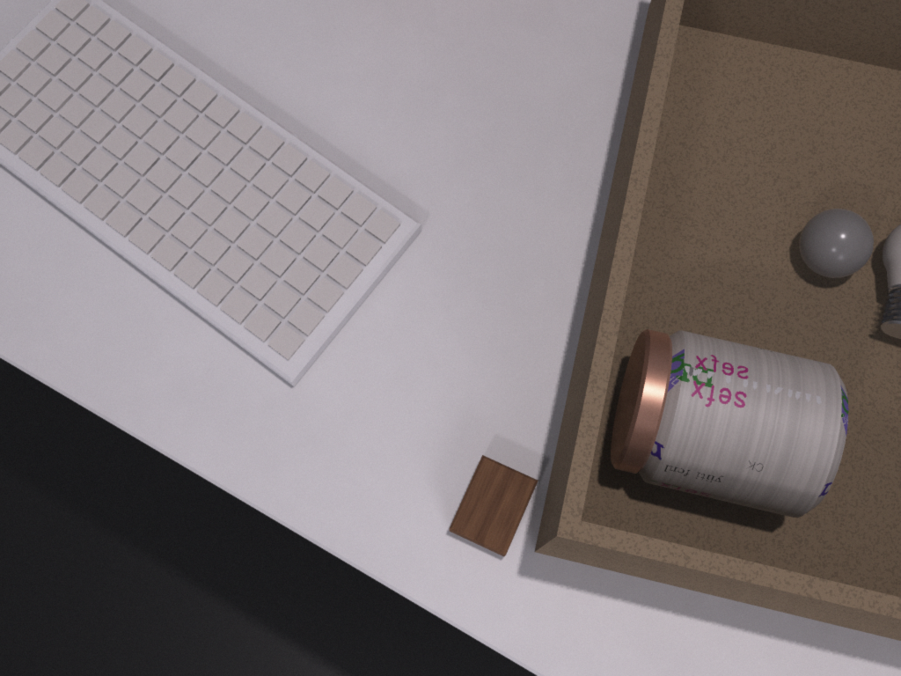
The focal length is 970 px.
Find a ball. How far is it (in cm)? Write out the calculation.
Location: (836, 243)
Edges: (836, 209), (836, 277)
Size in pixels = 277 - 209 = 68 px
Actual size: about 4.2 cm
Depth = focal length * actual size / size in pixels = 970 * 4.2 / 68 = 59.9 cm
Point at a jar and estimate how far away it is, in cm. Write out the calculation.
Location: (730, 422)
Edges: (620, 397), (843, 447)
Size in pixels = sqrt((843 - 620)^2 + (447 - 397)^2) = 229 px
Actual size: about 12.1 cm
Depth = focal length * actual size / size in pixels = 970 * 12.1 / 229 = 51.3 cm
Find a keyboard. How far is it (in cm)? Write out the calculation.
Location: (193, 182)
Edges: (122, 256), (243, 98)
Size in pixels = sqrt((243 - 122)^2 + (256 - 98)^2) = 199 px
Actual size: about 13.0 cm
Depth = focal length * actual size / size in pixels = 970 * 13.0 / 199 = 63.4 cm
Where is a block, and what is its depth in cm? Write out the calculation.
Location: (493, 505)
Edges: (476, 543), (510, 468)
Size in pixels = sqrt((510 - 476)^2 + (543 - 468)^2) = 82 px
Actual size: about 4.8 cm
Depth = focal length * actual size / size in pixels = 970 * 4.8 / 82 = 56.8 cm
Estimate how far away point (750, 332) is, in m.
0.61
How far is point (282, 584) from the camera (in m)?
1.47
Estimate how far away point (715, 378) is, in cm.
50.9
